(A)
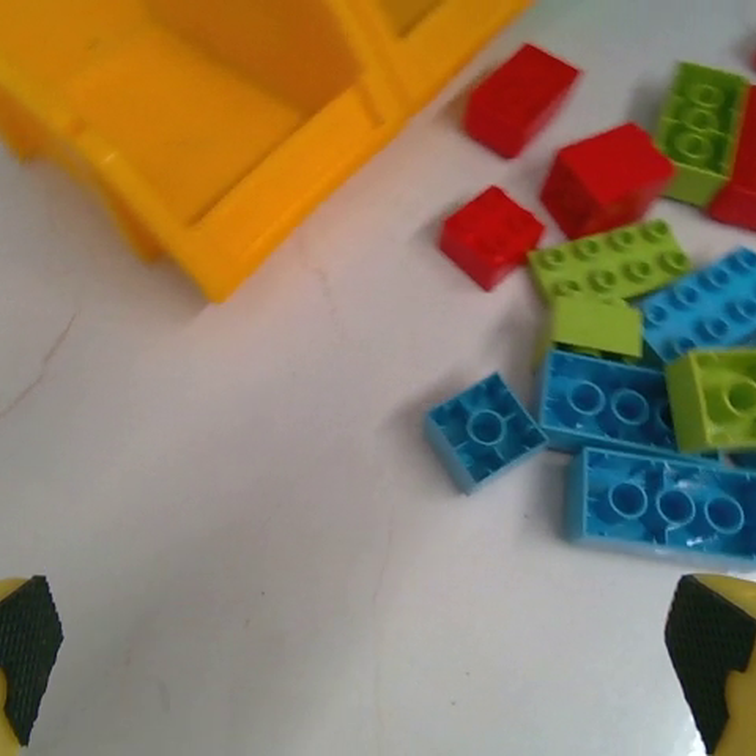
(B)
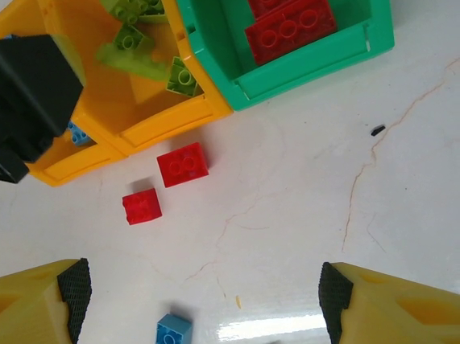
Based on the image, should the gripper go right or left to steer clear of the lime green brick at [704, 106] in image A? left
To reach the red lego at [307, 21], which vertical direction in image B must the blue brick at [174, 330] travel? up
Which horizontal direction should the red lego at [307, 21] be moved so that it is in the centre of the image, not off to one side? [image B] left
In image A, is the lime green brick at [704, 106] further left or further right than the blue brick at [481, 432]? right
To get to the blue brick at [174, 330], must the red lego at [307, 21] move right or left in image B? left
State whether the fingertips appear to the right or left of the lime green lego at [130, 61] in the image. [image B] right
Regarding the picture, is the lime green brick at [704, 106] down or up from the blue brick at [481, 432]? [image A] up
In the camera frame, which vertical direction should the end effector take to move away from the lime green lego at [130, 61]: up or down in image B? down
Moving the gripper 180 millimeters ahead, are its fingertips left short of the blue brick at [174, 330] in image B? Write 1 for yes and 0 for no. 0
